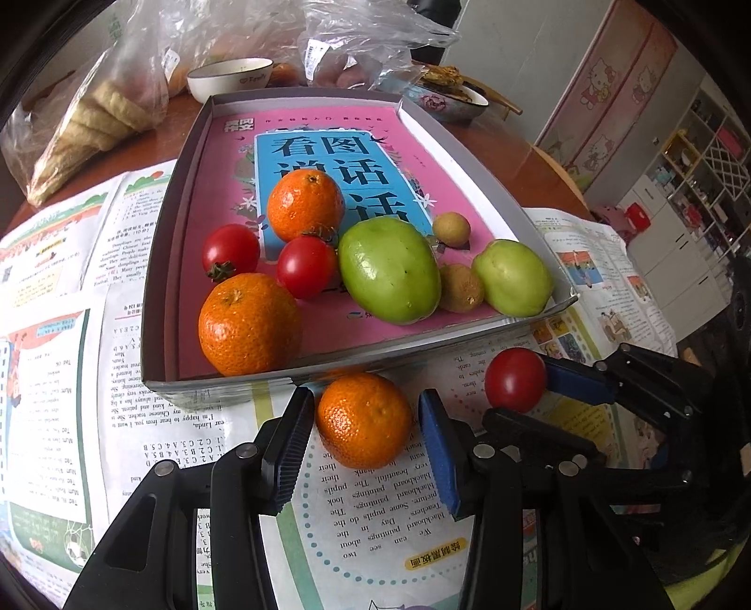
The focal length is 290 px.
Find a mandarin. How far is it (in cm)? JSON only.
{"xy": [364, 420], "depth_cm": 9.8}
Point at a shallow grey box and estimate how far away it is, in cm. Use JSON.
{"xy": [155, 262], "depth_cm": 10.4}
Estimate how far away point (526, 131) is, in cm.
114.1
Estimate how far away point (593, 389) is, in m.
0.111
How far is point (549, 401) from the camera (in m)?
0.151
